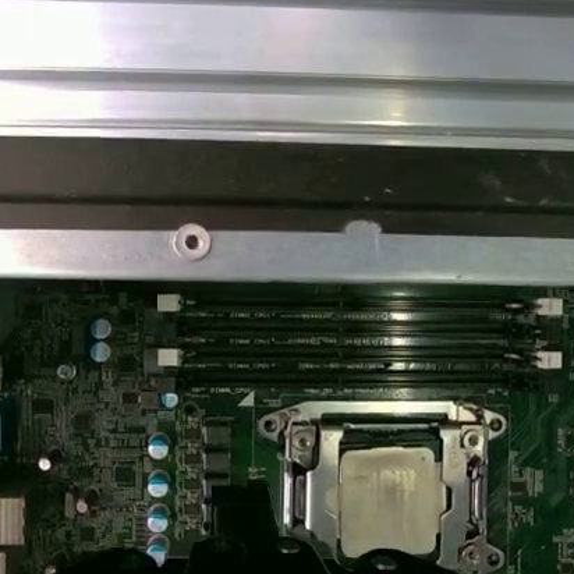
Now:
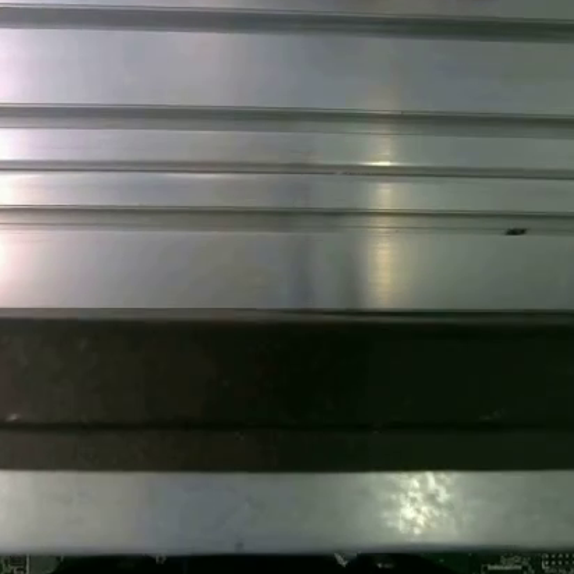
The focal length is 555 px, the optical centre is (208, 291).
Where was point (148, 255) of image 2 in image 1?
hidden
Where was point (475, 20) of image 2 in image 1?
out of view
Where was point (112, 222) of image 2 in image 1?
hidden
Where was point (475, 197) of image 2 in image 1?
hidden
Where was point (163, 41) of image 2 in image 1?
[294, 16]
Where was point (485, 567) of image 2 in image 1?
out of view
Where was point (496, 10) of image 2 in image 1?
out of view
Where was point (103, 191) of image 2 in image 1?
hidden
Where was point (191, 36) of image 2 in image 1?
[318, 13]
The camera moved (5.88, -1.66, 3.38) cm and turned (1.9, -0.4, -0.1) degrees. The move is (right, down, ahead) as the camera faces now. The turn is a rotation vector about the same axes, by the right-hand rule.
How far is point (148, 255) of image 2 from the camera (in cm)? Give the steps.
In image 1: hidden, so can't triangulate
Depth ~ 22.3 cm
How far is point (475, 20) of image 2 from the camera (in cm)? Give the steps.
In image 1: out of view, so can't triangulate
Depth ~ 22.3 cm
